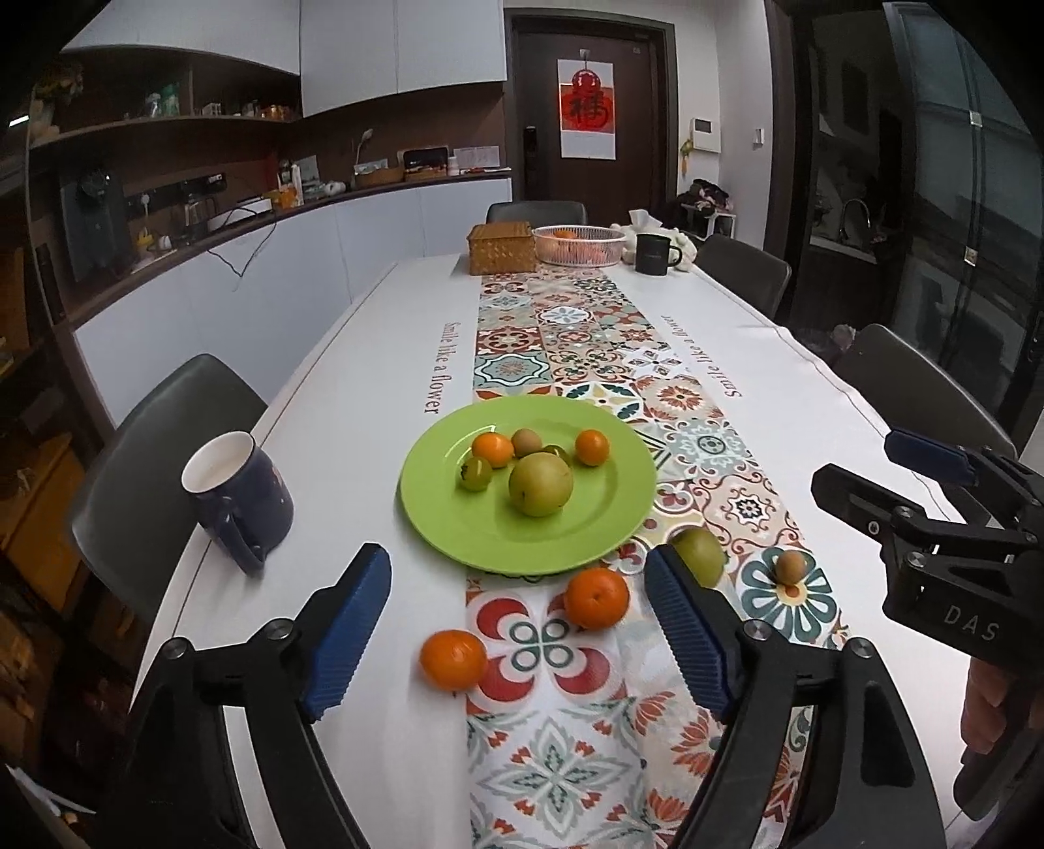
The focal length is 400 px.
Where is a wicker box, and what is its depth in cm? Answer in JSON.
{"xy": [498, 249], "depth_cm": 86.9}
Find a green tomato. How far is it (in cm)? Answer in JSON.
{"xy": [476, 473], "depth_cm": 33.3}
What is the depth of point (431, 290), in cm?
83.7
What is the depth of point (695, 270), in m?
0.941
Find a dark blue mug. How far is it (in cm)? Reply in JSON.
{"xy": [245, 508], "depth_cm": 26.4}
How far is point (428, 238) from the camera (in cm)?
179.1
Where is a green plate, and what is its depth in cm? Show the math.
Location: (476, 529)
Opposite edges: (399, 485), (655, 485)
Span in the image = 655 - 399 = 256 px
Physical span ≈ 21.6 cm
Depth = focal length · physical span / span in the image = 400 · 21.6 / 256 = 33.8 cm
